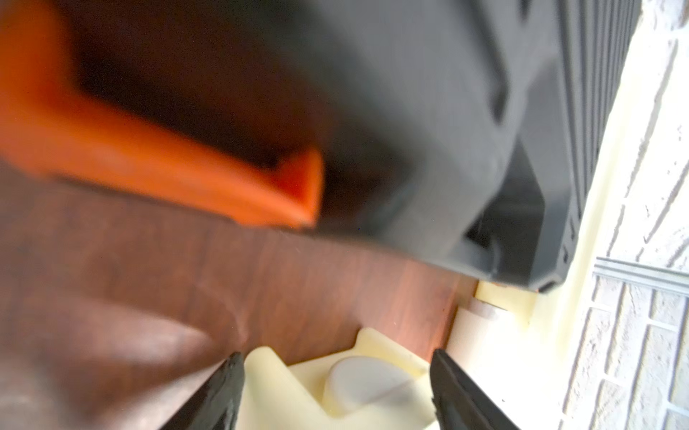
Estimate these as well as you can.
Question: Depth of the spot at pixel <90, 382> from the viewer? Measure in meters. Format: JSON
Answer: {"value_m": 0.072}

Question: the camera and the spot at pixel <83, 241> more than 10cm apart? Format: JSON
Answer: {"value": false}

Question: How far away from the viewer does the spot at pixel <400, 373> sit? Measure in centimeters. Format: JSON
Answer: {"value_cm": 11.0}

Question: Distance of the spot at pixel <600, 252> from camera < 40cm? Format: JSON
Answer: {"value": false}

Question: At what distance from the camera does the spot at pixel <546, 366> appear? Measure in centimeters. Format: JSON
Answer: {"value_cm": 22.7}

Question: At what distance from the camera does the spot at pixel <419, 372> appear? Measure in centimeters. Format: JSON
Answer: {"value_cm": 11.5}

